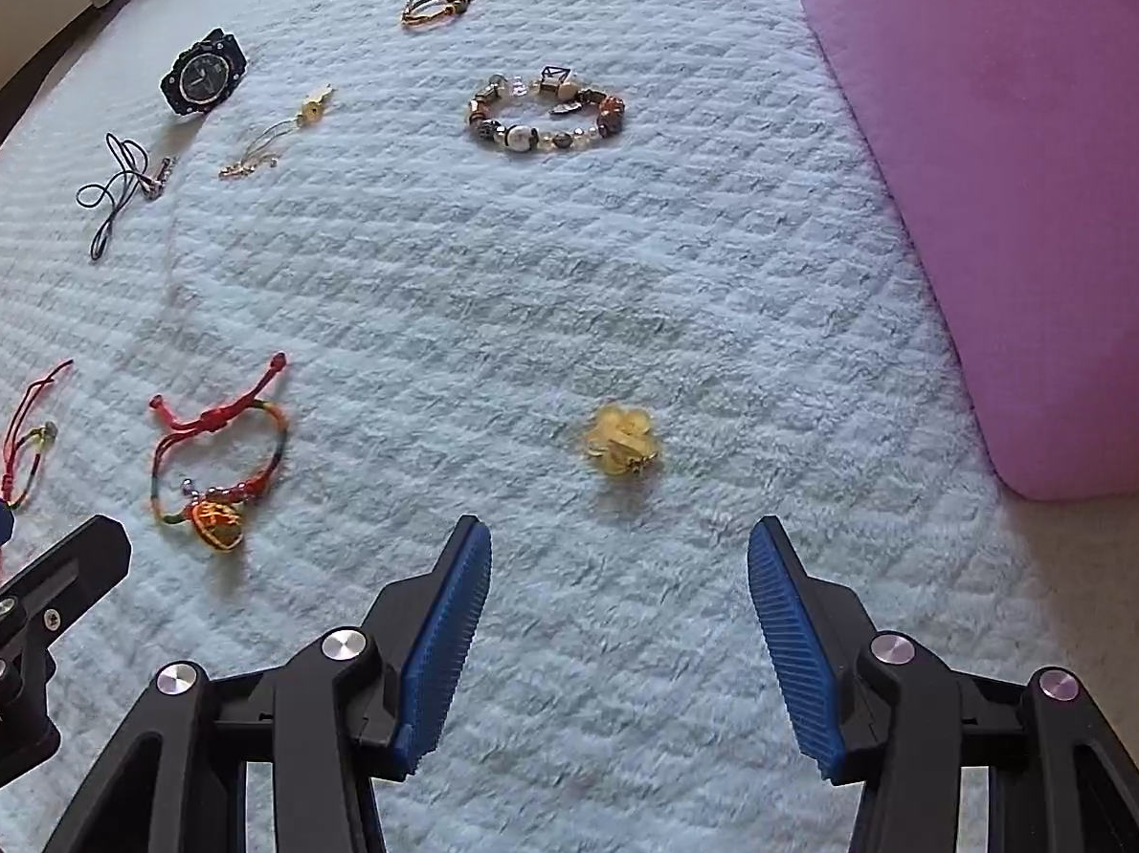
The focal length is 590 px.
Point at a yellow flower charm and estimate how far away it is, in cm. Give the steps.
Location: (623, 442)
Opposite edges: (586, 440), (658, 440)
Apparent size = 658 - 586 = 72 px
True size ~ 2.1 cm
Depth = focal length * true size / apparent size = 590 * 2.1 / 72 = 17.2 cm
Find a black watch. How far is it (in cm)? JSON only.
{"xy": [209, 71], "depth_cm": 29.1}
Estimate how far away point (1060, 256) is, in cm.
9.9
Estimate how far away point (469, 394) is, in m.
0.18
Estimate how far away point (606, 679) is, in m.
0.14
